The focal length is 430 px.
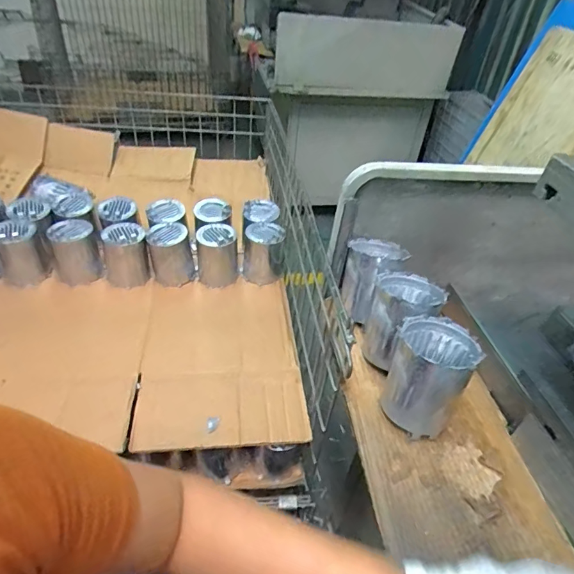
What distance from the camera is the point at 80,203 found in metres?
0.967

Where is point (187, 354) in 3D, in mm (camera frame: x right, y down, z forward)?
(-184, 124, 784)

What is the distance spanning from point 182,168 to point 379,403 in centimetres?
95.0

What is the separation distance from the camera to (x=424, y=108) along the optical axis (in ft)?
6.640

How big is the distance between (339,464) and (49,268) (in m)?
0.971

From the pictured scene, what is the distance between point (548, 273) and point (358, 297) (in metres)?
0.381

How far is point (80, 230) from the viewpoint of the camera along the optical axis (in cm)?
88.7

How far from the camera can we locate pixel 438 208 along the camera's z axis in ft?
2.249

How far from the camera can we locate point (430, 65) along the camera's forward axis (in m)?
1.748

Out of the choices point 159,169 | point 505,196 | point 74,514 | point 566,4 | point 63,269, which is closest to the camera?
point 74,514

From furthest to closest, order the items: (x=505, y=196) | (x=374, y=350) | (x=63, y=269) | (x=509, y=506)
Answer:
(x=63, y=269) → (x=505, y=196) → (x=374, y=350) → (x=509, y=506)

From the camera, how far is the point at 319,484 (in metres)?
1.264

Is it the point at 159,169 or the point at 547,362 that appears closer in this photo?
the point at 547,362

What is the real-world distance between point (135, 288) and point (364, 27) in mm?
1271

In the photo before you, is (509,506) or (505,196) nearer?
(509,506)

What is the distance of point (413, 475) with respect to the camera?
489 mm

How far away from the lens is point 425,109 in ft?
6.665

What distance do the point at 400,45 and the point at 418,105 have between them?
362 millimetres

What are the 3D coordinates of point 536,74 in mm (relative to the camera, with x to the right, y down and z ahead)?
(920, -784, 1594)

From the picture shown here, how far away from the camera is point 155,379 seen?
738 mm

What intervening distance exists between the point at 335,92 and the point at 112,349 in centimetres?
141.9

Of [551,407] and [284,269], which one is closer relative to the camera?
[551,407]

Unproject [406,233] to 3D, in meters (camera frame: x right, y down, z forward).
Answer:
(0.200, -0.089, 0.718)
